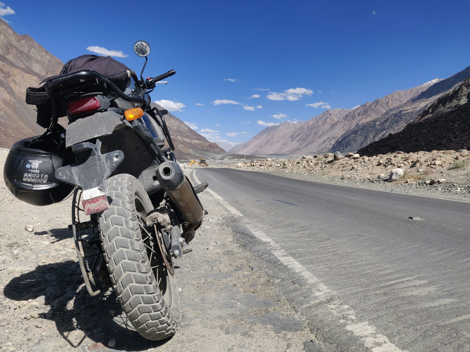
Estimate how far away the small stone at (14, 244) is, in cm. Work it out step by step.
Edge pixels: (6, 245), (20, 244)
Physical size: about 17.2 cm
Size in pixels = sqrt((20 - 6)^2 + (245 - 244)^2) = 14 px
Focal length: about 290 px
Distance = focal length * physical size / size in pixels = 290 * 17.2 / 14 = 356.3 cm
